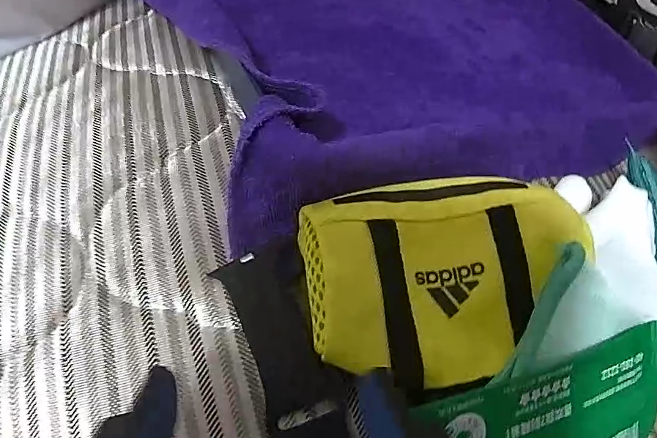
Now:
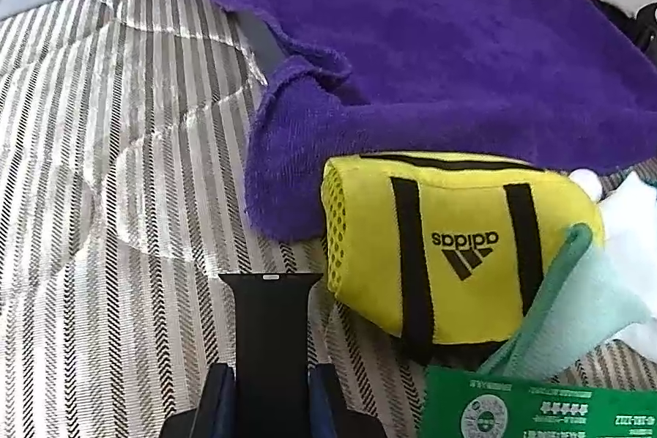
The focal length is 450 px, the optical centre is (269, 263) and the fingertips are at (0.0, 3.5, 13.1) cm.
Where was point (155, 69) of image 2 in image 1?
[133, 112]
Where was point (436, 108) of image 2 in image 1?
[414, 133]
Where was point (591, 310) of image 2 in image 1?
[585, 330]
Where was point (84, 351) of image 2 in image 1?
[85, 409]
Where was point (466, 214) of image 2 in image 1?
[450, 246]
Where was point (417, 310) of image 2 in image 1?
[406, 358]
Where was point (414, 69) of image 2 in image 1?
[392, 89]
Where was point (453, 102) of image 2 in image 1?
[432, 124]
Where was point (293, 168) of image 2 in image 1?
[275, 211]
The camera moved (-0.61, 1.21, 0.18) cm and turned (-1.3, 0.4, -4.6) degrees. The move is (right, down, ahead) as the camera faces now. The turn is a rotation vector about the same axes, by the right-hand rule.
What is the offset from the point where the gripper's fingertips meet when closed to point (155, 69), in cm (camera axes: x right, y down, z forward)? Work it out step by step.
Same point in image 1: (133, 112)
Lens distortion: too large to triangulate
Depth ≈ 21.0 cm
Right of the camera ≈ -5.8 cm
Down from the camera ≈ -9.9 cm
Offset = (right, down, depth) − fingertips = (-5.8, -9.9, 21.0) − (0.0, 3.5, 13.1) = (-5.8, -13.4, 7.9) cm
Between the fingers? no
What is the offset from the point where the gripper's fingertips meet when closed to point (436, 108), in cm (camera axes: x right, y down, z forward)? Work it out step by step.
Same point in image 1: (414, 133)
Lens distortion: too large to triangulate
Depth ≈ 15.8 cm
Right of the camera ≈ 6.5 cm
Down from the camera ≈ -6.0 cm
Offset = (right, down, depth) − fingertips = (6.5, -6.0, 15.8) − (0.0, 3.5, 13.1) = (6.5, -9.5, 2.7) cm
Between the fingers? no
